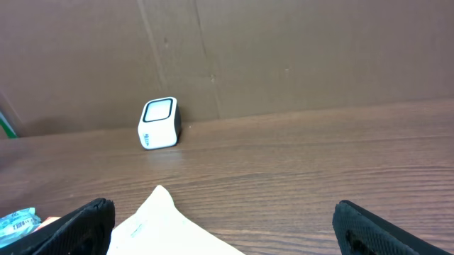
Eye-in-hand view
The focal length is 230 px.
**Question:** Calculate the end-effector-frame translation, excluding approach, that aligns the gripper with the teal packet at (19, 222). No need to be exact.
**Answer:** 33 centimetres to the left, 22 centimetres down.

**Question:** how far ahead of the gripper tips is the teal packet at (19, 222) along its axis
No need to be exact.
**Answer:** 19 centimetres.

